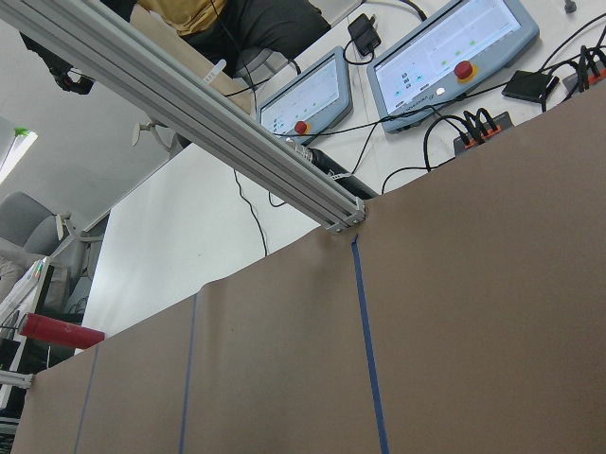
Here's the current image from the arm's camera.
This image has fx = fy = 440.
* **farthest of the surface at (472, 43) and the surface at (592, 78):** the surface at (472, 43)
* **depth of the surface at (268, 355):** 69.2 centimetres
* **line length the surface at (472, 43) to the surface at (473, 422):** 62.8 centimetres
* **the surface at (92, 322) distance from viewpoint:** 143.5 centimetres
* **depth to the surface at (473, 422):** 45.4 centimetres
* **farther item, the surface at (360, 373) vs the surface at (517, 280):** the surface at (360, 373)
* **direct distance the surface at (268, 355)–the surface at (517, 280):** 38.7 centimetres
